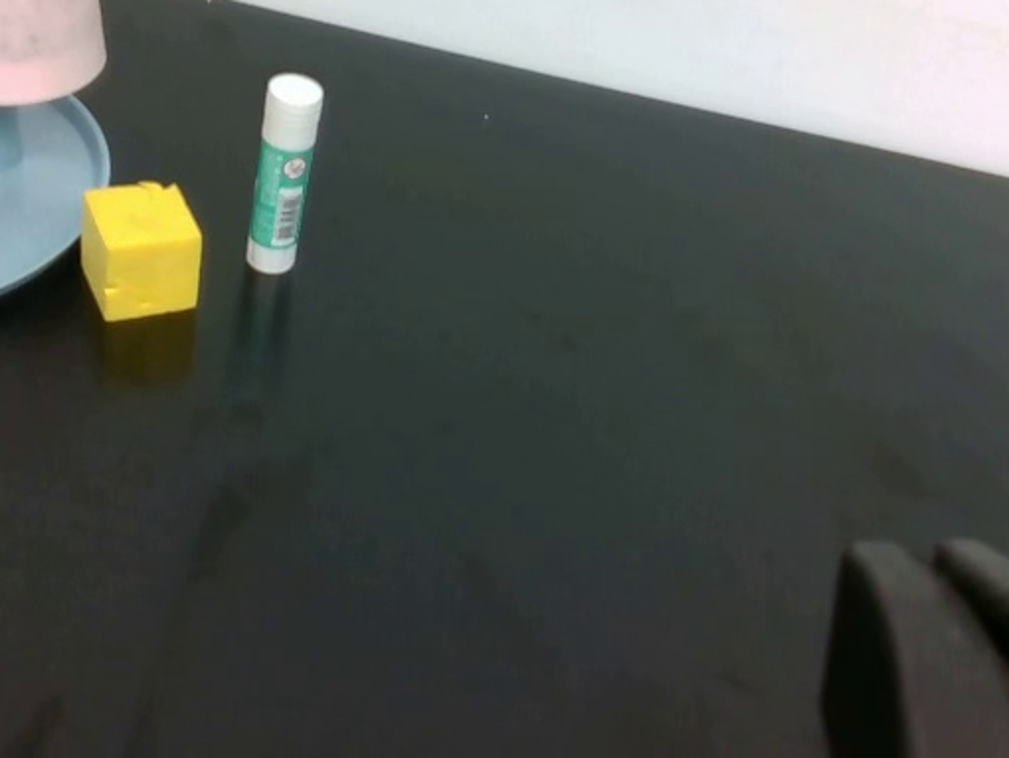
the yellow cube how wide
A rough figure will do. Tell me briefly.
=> It measures about 4 cm.
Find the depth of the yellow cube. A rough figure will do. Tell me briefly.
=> It's 36 cm away.
